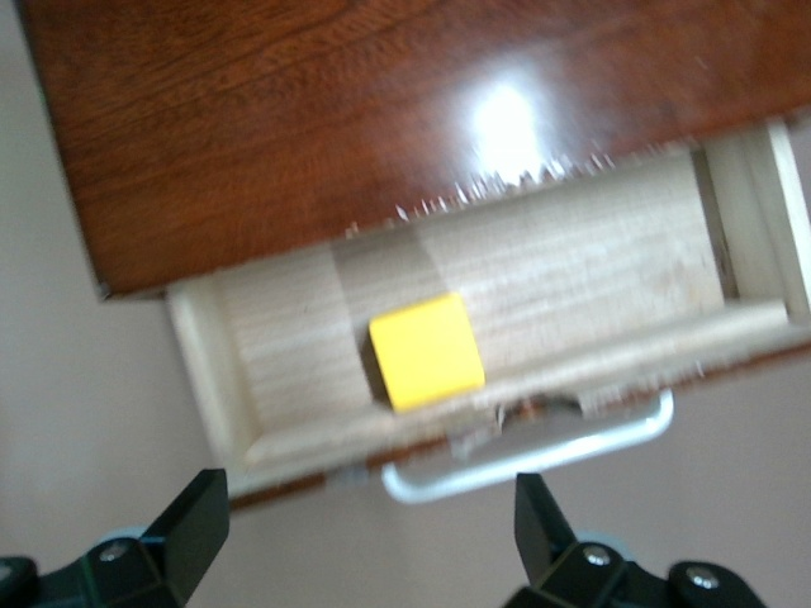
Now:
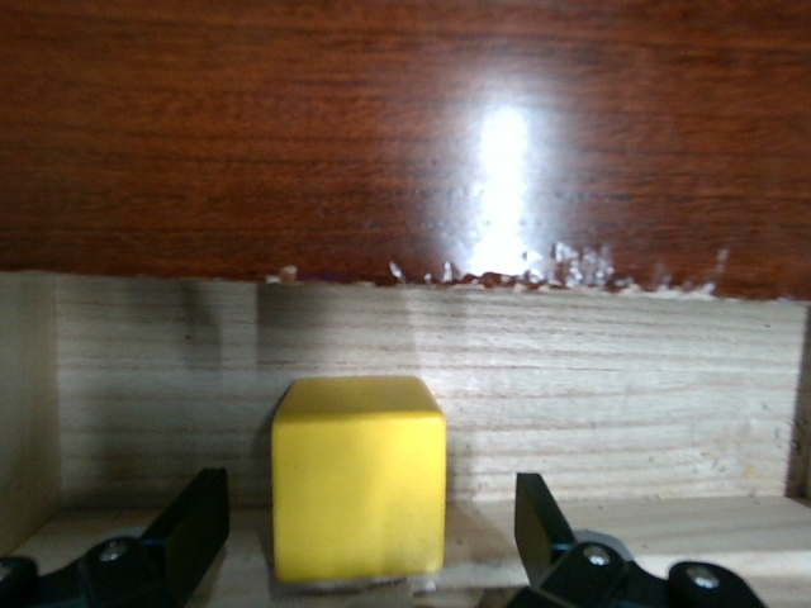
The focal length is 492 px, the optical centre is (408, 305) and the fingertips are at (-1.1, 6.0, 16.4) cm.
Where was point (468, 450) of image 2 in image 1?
[493, 331]
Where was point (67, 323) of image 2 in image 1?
[239, 320]
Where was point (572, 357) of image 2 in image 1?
[542, 253]
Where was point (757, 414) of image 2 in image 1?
[684, 254]
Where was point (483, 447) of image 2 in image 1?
[503, 326]
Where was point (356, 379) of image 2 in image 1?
[410, 304]
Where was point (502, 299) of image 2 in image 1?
[485, 227]
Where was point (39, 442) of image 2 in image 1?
[244, 390]
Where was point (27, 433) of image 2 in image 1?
[237, 391]
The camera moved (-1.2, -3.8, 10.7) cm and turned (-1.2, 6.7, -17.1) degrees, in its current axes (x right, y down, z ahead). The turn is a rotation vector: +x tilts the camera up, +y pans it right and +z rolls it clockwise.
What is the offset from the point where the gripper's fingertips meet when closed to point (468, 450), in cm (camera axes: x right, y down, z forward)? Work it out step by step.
In image 1: (493, 331)
Lens distortion: small
Without the rotation = (493, 331) rotated by (1.2, -6.7, 17.1) degrees = (426, 336)
Disparity in y = 336 - 450 = -114 px
Pixels from centre = 336 - 305 = 31 px
Depth = (focal length × move down - pixels from centre × move ahead) / disparity = (492 × (-3.8) - 31 × 10.7) / (-114) = (-1869.6 - 331.7) / (-114) = -2201.3 / (-114) = 19.3 cm
Right of the camera = (x - centre x) × depth / focal length = (468 - 408) × 19.3 / 492 = 2.4 cm
Down from the camera = (y - centre y) × depth / focal length = (450 - 305) × 19.3 / 492 = 5.7 cm
Offset = (right, down, depth) - fingertips = (2.4, 5.7, 19.3) - (-1.1, 6.0, 16.4) = (3.5, -0.3, 2.9) cm
Between the fingers? no
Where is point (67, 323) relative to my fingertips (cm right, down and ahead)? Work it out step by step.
In image 1: (239, 320)
Lens distortion: small
Without the rotation = (239, 320) rotated by (1.2, -6.7, 17.1) degrees = (177, 249)
Disparity in x = 177 - 67 = 110 px
Pixels from centre = 177 - 408 = -231 px
Depth = (focal length × move right - pixels from centre × move ahead) / disparity = (492 × (-1.2) - (-231) × 10.7) / 110 = (-590.4 - (-2471.7)) / 110 = 1881.3 / 110 = 17.1 cm
Right of the camera ≈ -12.0 cm
Down from the camera ≈ 0.6 cm
Offset = (right, down, depth) - fingertips = (-12.0, 0.6, 17.1) - (-1.1, 6.0, 16.4) = (-10.9, -5.4, 0.7) cm
Between the fingers? no
